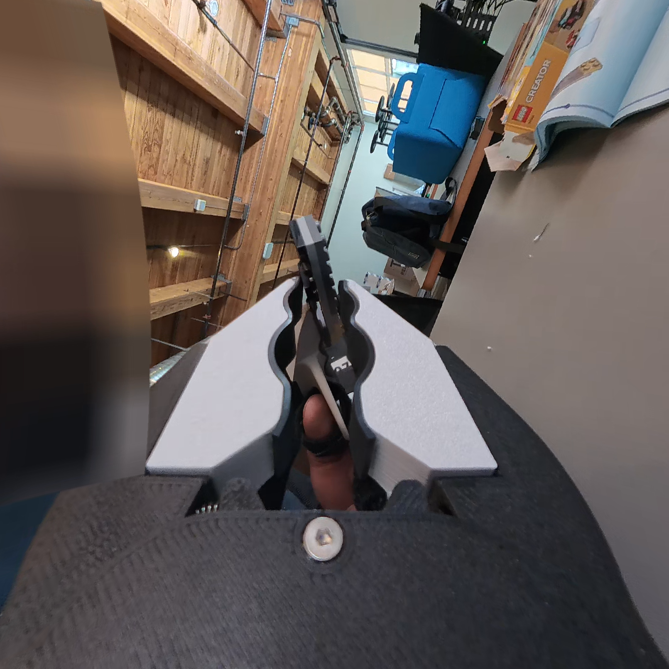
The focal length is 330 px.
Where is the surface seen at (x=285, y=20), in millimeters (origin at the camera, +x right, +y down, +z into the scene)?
(-654, -4101, 4028)

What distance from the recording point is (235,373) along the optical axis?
85mm

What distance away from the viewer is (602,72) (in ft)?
0.718

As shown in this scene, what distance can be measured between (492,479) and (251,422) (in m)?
0.049

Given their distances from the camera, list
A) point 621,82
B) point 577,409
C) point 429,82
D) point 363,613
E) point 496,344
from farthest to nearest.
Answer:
point 429,82 > point 496,344 > point 621,82 > point 577,409 > point 363,613

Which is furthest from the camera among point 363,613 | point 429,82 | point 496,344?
point 429,82

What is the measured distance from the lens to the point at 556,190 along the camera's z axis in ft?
0.964

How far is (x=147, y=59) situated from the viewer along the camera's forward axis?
2734 mm

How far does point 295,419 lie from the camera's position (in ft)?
0.674

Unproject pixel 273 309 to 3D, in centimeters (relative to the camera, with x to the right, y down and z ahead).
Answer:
(-2.0, -0.9, 10.8)

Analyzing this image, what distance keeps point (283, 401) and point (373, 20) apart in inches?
225.55

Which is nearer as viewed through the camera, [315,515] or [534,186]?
[315,515]

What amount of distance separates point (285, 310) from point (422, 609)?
0.080m

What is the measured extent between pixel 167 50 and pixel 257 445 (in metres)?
3.703

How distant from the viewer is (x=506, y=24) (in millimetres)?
3234

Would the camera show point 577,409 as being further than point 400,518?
Yes

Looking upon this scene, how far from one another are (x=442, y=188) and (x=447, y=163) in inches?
13.54

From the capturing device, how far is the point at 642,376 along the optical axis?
0.151 m

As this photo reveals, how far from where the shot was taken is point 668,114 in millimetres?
182

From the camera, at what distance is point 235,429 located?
0.072 m

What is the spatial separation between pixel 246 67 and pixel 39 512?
17.792 feet

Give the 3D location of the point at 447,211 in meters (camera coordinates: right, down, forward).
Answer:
(0.331, -0.372, 0.980)

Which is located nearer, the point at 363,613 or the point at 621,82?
the point at 363,613
